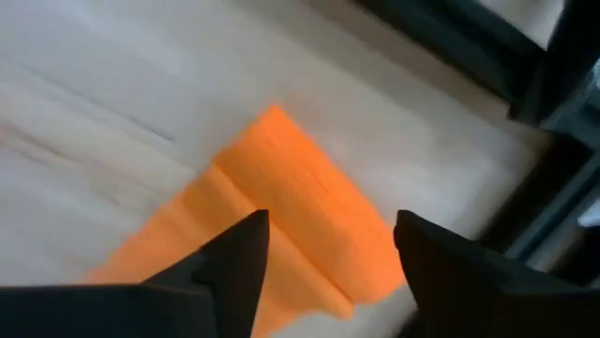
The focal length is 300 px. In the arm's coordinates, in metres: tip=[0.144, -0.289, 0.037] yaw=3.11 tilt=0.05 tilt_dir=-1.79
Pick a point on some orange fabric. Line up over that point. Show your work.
Orange fabric: pixel (334, 270)
Where the gripper would land: (325, 187)
Offset right in the picture ≈ 0.005 m
Offset up in the picture ≈ -0.044 m
Picture right, in the arm's axes = (cos(yaw), sin(yaw)) = (cos(3.11), sin(3.11)) = (-1.000, 0.032)
Picture up, in the arm's axes = (-sin(yaw), cos(yaw)) = (-0.032, -1.000)
Move = offset right · picture right + offset up · picture up = 0.005 · (-1.000, 0.032) + (-0.044) · (-0.032, -1.000) = (-0.004, 0.044) m
Goal = tip + move = (0.144, -0.289) + (-0.004, 0.044) = (0.140, -0.245) m
Distance to move = √((-0.004)² + 0.044²) = 0.044 m
Lined up already (within 0.02 m)? 0.044 ≥ 0.02, so no
